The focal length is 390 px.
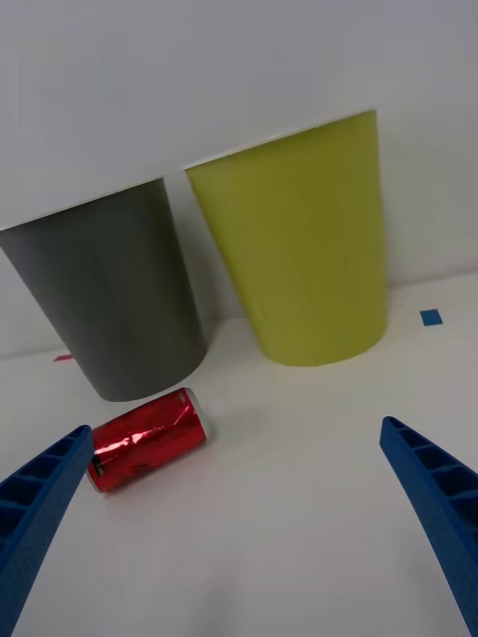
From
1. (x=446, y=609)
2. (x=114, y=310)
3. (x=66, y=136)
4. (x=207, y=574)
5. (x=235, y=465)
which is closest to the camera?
(x=446, y=609)

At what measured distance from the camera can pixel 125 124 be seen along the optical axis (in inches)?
19.99

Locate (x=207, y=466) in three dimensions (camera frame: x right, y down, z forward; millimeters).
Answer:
(-26, 125, 331)

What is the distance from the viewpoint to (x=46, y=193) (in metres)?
0.57

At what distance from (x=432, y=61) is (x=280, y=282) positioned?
0.994 ft

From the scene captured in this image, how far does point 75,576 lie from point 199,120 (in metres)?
0.49

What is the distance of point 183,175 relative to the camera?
0.52 m

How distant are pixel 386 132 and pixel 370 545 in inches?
17.17

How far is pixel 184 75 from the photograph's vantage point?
18.49 inches

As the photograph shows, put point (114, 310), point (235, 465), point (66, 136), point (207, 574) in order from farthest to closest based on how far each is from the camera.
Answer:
1. point (66, 136)
2. point (114, 310)
3. point (235, 465)
4. point (207, 574)

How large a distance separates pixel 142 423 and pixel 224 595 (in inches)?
5.69

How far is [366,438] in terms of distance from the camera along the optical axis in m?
0.31

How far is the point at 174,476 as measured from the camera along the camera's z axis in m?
0.33

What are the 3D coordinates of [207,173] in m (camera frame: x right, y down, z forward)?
(-0.027, -0.131, 0.350)

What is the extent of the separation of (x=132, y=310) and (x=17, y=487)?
311 millimetres

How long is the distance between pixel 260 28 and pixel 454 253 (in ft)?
1.19

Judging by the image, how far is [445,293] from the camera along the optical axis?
0.48m

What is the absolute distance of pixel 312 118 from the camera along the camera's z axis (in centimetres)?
46.8

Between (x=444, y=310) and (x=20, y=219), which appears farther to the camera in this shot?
(x=20, y=219)

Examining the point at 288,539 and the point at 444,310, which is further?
the point at 444,310

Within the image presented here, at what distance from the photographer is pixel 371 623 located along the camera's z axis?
0.20 meters

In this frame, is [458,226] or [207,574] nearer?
[207,574]

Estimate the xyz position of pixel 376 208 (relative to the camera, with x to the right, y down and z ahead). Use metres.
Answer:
(0.135, -0.107, 0.376)
